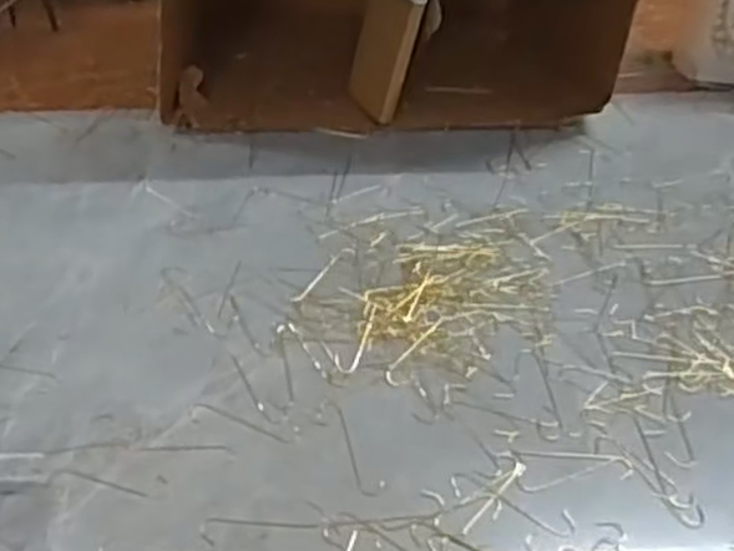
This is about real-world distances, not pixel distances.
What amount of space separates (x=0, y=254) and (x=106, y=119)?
0.176 meters

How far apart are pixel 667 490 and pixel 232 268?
0.946ft

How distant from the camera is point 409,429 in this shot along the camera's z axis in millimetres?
485

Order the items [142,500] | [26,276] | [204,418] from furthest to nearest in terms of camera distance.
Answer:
[26,276], [204,418], [142,500]

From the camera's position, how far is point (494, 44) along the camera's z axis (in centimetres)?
86.7

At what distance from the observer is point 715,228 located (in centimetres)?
64.1

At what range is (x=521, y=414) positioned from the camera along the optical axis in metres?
0.501

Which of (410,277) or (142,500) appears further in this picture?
(410,277)

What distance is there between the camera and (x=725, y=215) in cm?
65.3

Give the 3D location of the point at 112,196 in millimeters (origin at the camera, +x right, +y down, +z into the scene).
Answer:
(-192, -60, 625)

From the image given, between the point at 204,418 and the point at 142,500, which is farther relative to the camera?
the point at 204,418

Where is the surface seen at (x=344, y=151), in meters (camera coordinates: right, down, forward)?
(-0.020, -0.099, 0.681)

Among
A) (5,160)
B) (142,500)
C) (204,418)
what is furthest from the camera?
(5,160)

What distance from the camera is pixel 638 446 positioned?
0.491 metres

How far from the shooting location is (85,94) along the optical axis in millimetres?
759

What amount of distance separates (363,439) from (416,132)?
0.311 metres

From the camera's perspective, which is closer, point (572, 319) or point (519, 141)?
point (572, 319)

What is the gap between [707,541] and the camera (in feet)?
1.485

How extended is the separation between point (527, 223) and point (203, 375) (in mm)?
263

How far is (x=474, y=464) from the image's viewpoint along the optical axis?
470mm

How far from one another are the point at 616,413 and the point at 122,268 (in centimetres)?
32.0

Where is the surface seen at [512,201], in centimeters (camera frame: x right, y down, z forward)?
(10.4, -5.5, 64.8)

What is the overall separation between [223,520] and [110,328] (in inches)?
6.19
